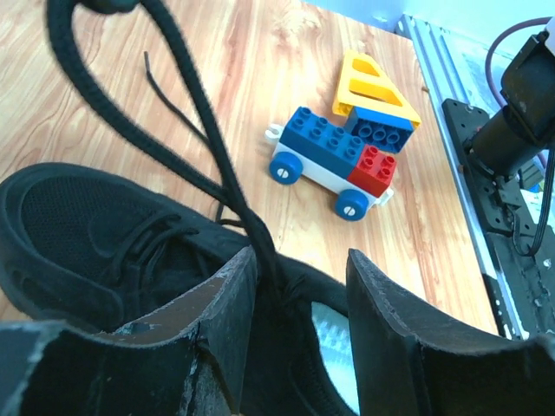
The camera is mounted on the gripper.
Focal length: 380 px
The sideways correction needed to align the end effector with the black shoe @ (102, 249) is 9.2 cm to the left.
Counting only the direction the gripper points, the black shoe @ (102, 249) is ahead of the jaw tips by 1.4 cm.
